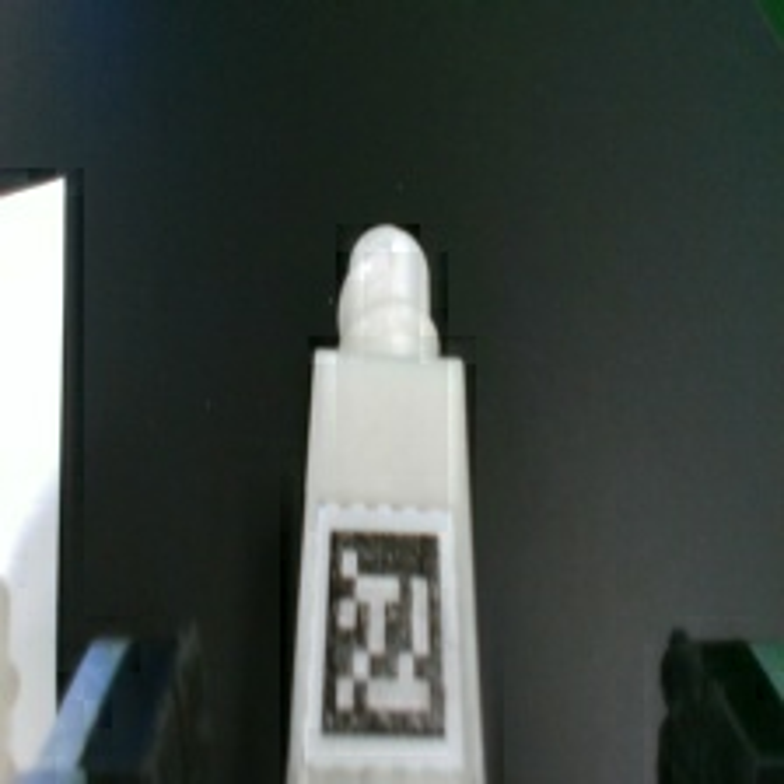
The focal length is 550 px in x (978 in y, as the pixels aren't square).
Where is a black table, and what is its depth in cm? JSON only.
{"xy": [596, 316], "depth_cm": 16.0}
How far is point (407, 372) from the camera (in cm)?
11.0
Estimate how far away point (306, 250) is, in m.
0.16
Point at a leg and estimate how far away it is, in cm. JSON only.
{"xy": [386, 526], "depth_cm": 9.9}
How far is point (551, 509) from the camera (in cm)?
13.8
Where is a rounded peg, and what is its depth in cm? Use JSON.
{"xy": [393, 274], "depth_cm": 12.8}
